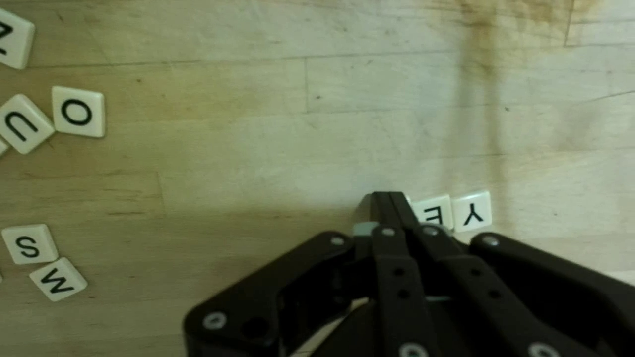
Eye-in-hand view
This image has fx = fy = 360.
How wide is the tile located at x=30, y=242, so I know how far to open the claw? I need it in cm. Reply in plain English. The span of the tile located at x=30, y=242 from edge to edge is 2.1 centimetres.
